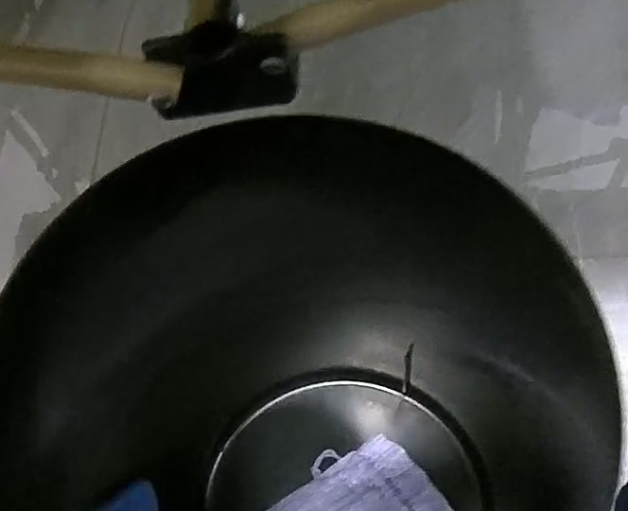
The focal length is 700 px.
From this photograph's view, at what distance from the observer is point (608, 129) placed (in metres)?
0.569

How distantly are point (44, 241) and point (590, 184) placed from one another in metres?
0.446

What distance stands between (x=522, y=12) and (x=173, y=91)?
52.2 cm

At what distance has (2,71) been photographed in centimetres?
20.8

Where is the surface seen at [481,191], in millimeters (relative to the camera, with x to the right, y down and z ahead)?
(58, -23, 239)

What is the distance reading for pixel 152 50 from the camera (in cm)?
22.2

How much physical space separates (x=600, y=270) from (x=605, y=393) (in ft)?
1.114

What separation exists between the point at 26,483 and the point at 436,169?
18.7 cm

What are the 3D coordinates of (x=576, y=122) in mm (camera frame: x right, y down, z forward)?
(225, -119, 574)

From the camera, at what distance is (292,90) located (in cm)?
22.8

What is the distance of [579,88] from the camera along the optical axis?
592mm

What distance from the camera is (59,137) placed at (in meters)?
0.631

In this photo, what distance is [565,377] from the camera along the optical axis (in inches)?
9.03

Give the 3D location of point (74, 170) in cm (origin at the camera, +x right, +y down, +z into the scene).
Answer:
(-21.7, -7.9, 60.8)

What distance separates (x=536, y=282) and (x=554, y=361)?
3.0cm

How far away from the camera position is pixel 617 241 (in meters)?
0.518

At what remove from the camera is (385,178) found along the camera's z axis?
0.865ft
